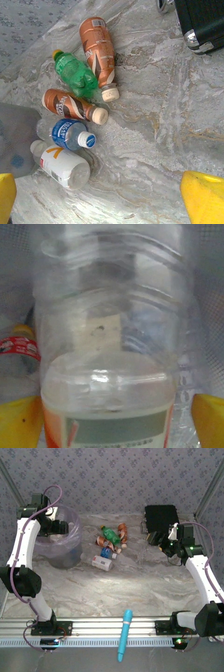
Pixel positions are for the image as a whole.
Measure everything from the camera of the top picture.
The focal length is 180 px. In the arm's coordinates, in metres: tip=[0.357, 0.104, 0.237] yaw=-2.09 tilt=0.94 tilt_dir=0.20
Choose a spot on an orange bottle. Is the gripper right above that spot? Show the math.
Orange bottle: pixel (98, 51)
Where the gripper would land: (204, 160)
Gap right in the image: about -0.137 m
Gap up in the image: about 0.198 m
Image right, in the arm's axes = (cos(yaw), sin(yaw)) = (cos(-2.09), sin(-2.09)) = (-0.496, -0.868)
Image up, in the arm's axes = (-sin(yaw), cos(yaw)) = (0.868, -0.496)
Move = gap right * image right + gap up * image up = -0.137 * (-0.496, -0.868) + 0.198 * (0.868, -0.496) = (0.240, 0.021) m
Goal = tip + move = (0.357, 0.104) + (0.240, 0.021) = (0.597, 0.125) m
Distance to move = sqrt(0.240^2 + 0.021^2) = 0.241 m
Lined up (within 0.02 m)? 0.241 >= 0.02, so no
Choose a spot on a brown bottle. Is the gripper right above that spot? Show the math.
Brown bottle: pixel (70, 105)
Where the gripper would land: (204, 160)
Gap right in the image: about -0.222 m
Gap up in the image: about 0.112 m
Image right, in the arm's axes = (cos(yaw), sin(yaw)) = (cos(-2.09), sin(-2.09)) = (-0.496, -0.868)
Image up, in the arm's axes = (-sin(yaw), cos(yaw)) = (0.868, -0.496)
Move = gap right * image right + gap up * image up = -0.222 * (-0.496, -0.868) + 0.112 * (0.868, -0.496) = (0.207, 0.137) m
Goal = tip + move = (0.357, 0.104) + (0.207, 0.137) = (0.564, 0.241) m
Distance to move = sqrt(0.207^2 + 0.137^2) = 0.248 m
Lined up (within 0.02 m)? 0.248 >= 0.02, so no
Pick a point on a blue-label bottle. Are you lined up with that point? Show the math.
Blue-label bottle: pixel (68, 134)
Where the gripper would land: (204, 160)
Gap right in the image: about -0.220 m
Gap up in the image: about 0.050 m
Image right, in the arm's axes = (cos(yaw), sin(yaw)) = (cos(-2.09), sin(-2.09)) = (-0.496, -0.868)
Image up, in the arm's axes = (-sin(yaw), cos(yaw)) = (0.868, -0.496)
Move = gap right * image right + gap up * image up = -0.220 * (-0.496, -0.868) + 0.050 * (0.868, -0.496) = (0.153, 0.166) m
Goal = tip + move = (0.357, 0.104) + (0.153, 0.166) = (0.510, 0.270) m
Distance to move = sqrt(0.153^2 + 0.166^2) = 0.226 m
Lined up (within 0.02 m)? 0.226 >= 0.02, so no
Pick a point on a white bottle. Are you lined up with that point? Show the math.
White bottle: pixel (61, 166)
Where the gripper would land: (204, 160)
Gap right in the image: about -0.236 m
Gap up in the image: about -0.010 m
Image right, in the arm's axes = (cos(yaw), sin(yaw)) = (cos(-2.09), sin(-2.09)) = (-0.496, -0.868)
Image up, in the arm's axes = (-sin(yaw), cos(yaw)) = (0.868, -0.496)
Move = gap right * image right + gap up * image up = -0.236 * (-0.496, -0.868) + (-0.010) * (0.868, -0.496) = (0.108, 0.210) m
Goal = tip + move = (0.357, 0.104) + (0.108, 0.210) = (0.465, 0.314) m
Distance to move = sqrt(0.108^2 + 0.210^2) = 0.236 m
Lined up (within 0.02 m)? 0.236 >= 0.02, so no
